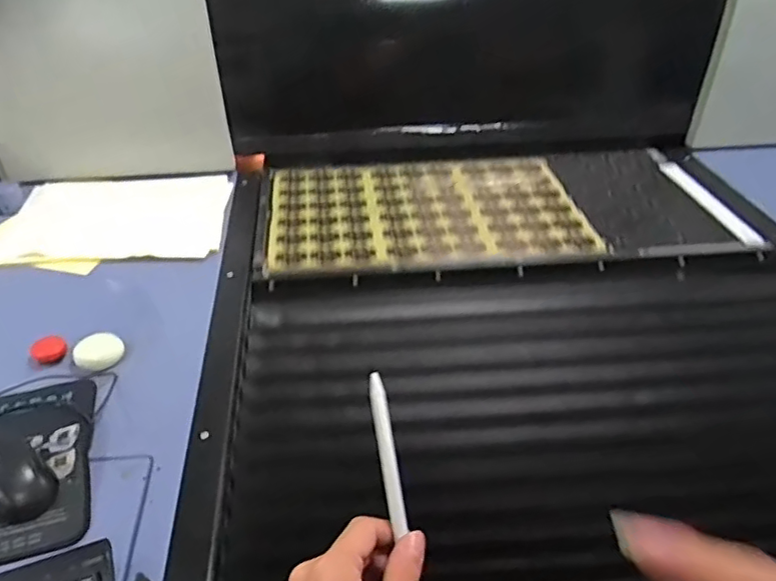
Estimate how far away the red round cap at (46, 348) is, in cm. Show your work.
Opposite edges: (29, 350), (67, 350)
Real size ≈ 4.6 cm
Size in pixels = 67 - 29 = 38 px
Focal length ≈ 590 px
Depth = focal length × real size / size in pixels = 590 × 4.6 / 38 = 71.4 cm
